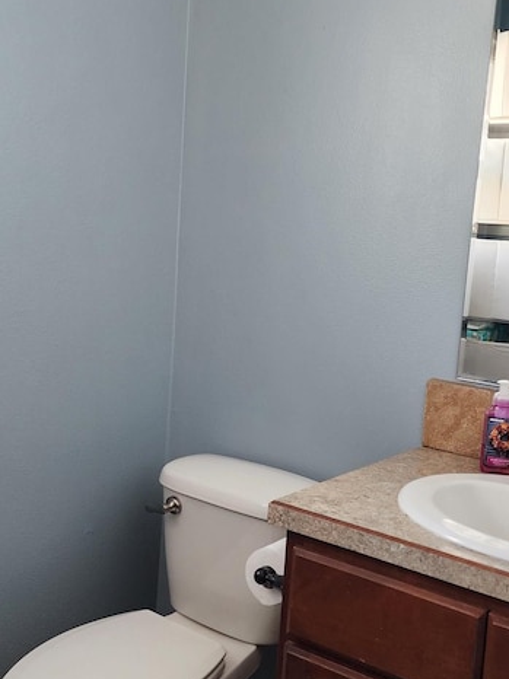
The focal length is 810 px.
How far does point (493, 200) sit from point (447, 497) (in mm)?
638

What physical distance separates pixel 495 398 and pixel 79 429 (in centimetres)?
102

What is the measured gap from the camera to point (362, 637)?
123 centimetres

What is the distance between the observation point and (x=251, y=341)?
2.07m

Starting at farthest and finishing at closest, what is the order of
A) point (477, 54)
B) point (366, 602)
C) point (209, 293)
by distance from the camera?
1. point (209, 293)
2. point (477, 54)
3. point (366, 602)

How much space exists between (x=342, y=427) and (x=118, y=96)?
97 centimetres

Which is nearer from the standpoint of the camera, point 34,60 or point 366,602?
point 366,602

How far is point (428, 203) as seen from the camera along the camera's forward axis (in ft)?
5.67

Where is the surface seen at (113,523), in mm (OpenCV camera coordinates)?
(-362, 477, 2140)

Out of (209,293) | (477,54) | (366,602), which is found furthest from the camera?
(209,293)

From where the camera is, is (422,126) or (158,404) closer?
(422,126)

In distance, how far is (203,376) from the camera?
2.18 metres

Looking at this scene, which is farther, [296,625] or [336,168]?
[336,168]

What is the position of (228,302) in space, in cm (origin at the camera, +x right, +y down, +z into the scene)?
(-7, -10, 210)

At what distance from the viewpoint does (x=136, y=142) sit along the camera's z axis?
205 centimetres

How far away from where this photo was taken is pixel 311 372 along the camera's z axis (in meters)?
1.95

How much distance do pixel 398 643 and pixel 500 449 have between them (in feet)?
1.58

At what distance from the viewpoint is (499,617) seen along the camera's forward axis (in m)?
1.09

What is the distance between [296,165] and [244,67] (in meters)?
0.31

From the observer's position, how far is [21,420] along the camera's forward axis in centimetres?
189

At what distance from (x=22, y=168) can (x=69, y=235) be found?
191 mm

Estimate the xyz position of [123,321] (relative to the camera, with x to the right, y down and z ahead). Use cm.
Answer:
(-33, -5, 209)

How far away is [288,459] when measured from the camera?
201 cm
